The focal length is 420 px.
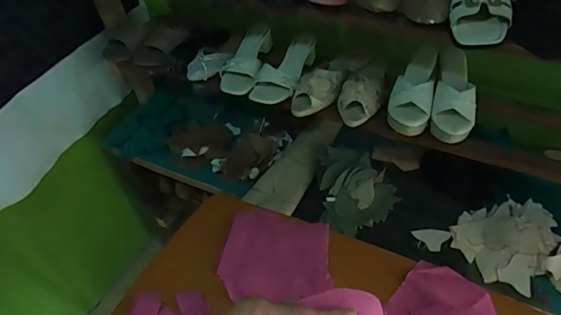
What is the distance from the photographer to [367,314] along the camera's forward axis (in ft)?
1.197

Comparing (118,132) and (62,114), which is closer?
(62,114)

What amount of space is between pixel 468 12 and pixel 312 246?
0.523m

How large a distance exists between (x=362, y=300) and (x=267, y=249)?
1.697 ft

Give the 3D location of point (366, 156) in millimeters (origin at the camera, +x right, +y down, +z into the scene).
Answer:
(216, -2, 1052)

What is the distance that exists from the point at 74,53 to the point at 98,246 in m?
0.684

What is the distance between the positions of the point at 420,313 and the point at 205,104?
2.885 ft

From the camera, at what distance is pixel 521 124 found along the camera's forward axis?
1108mm

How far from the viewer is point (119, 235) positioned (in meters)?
1.517

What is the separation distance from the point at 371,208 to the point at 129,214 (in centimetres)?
91.1

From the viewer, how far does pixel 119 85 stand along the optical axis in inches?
51.62

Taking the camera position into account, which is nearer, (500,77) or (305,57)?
(305,57)

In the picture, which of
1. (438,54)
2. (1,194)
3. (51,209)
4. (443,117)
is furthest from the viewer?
(51,209)

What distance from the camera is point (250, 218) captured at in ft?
2.997

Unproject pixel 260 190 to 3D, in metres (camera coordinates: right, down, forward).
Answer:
(-0.050, 0.080, 1.029)

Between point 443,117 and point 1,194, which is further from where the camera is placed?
point 1,194

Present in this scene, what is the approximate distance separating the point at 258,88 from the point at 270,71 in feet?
0.153

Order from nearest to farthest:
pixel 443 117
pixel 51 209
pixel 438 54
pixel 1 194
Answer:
pixel 443 117 < pixel 438 54 < pixel 1 194 < pixel 51 209

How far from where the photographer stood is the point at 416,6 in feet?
2.262

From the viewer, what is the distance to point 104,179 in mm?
1344

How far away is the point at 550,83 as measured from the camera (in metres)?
1.081

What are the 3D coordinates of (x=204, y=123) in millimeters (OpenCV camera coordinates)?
(-234, -106, 1294)

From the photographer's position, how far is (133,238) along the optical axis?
1.570 metres
